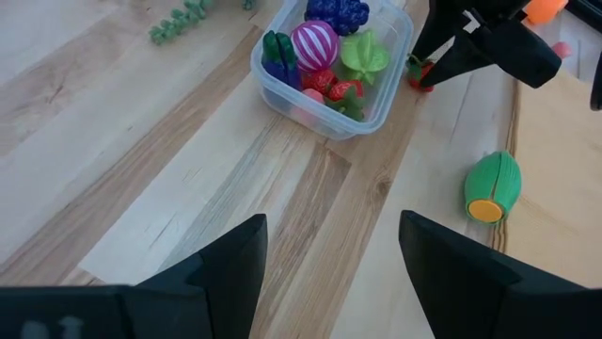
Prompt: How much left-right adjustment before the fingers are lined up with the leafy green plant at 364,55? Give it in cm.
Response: right by 4.7cm

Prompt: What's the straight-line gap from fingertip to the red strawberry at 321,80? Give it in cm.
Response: 20.1cm

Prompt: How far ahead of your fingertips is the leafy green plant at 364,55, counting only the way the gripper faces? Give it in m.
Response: 0.214m

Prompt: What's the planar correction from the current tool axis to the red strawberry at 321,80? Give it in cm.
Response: right by 0.5cm and up by 3.9cm

